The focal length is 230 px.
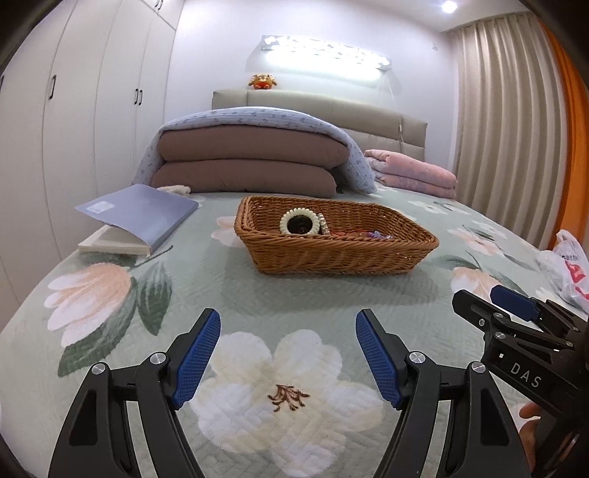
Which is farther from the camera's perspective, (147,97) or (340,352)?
(147,97)

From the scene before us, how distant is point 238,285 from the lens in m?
0.264

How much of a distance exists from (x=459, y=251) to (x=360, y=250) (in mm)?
347

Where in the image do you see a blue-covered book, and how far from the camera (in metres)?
[140,217], 0.343 metres

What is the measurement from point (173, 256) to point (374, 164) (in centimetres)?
144.9

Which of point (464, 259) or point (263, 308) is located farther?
point (464, 259)

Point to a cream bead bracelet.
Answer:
(300, 223)

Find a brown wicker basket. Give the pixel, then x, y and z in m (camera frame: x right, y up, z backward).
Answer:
(342, 254), at (0.064, -0.003, -0.272)

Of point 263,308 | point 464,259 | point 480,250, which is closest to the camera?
point 263,308

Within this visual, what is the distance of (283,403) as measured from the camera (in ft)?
0.454

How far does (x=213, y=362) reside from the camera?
164mm

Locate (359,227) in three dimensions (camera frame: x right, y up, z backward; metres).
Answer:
(0.136, 0.047, -0.432)

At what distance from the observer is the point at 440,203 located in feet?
3.530

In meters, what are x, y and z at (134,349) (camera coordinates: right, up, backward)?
(-0.142, -0.089, -0.157)

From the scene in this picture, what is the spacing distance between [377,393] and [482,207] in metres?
2.172

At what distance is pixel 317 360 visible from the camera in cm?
17.9

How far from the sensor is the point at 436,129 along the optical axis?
5.738 ft

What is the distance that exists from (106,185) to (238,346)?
1474 millimetres

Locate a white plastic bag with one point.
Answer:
[567,268]

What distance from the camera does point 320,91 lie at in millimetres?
1613

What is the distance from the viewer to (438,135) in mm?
1775
